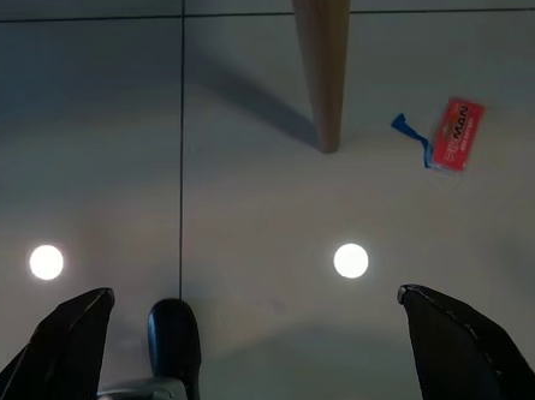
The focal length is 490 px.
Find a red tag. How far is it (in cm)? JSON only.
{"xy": [453, 141], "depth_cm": 66.5}
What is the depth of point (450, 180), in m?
0.663
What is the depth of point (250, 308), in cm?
67.9
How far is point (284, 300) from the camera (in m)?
0.675
